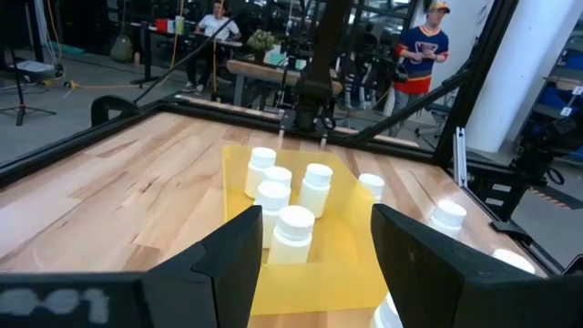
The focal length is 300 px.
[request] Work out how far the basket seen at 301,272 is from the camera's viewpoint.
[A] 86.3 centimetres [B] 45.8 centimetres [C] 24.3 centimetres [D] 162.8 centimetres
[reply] C
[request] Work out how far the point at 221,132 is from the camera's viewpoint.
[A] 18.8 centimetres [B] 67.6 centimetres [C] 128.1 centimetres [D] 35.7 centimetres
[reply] B
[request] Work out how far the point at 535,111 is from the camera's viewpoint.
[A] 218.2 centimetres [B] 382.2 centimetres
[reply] B
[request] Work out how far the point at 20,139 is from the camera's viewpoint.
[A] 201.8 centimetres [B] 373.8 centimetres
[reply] A
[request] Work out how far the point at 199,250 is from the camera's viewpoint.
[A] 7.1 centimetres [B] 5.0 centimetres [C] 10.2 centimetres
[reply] A
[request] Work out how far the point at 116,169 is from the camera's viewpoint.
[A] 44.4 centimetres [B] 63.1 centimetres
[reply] A
